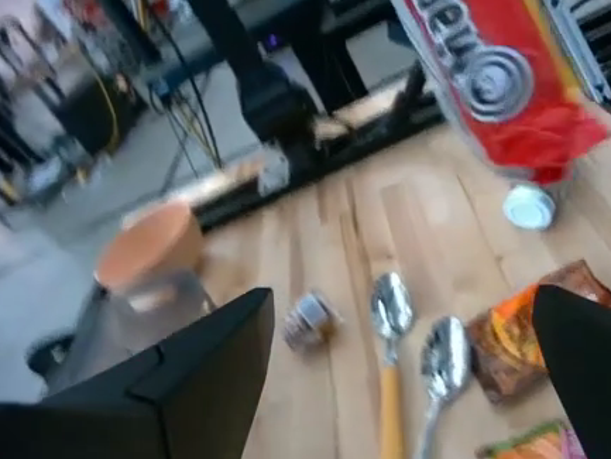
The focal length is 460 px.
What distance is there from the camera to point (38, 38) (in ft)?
15.003

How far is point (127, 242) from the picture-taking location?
2.287 feet

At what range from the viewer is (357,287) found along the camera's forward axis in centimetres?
48.0

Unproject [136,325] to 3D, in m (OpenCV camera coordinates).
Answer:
(-0.198, 0.114, 0.570)

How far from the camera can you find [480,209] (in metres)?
0.469

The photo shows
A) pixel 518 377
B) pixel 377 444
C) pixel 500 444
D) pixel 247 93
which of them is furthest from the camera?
pixel 247 93

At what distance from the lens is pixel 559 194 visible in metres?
0.408

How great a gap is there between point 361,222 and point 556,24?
13.29 inches

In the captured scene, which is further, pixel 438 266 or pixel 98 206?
pixel 98 206

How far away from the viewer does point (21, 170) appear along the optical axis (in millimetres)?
4899

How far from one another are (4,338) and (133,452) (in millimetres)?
3511

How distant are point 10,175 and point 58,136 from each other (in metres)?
0.583

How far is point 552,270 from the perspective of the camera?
0.373 m

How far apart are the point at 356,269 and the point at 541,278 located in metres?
0.205

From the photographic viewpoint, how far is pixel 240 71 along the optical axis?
578 mm

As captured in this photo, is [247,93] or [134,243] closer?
[247,93]

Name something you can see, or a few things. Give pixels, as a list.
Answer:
- red noodle packet (493, 71)

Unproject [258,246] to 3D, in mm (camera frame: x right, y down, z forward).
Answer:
(-60, 23, 631)
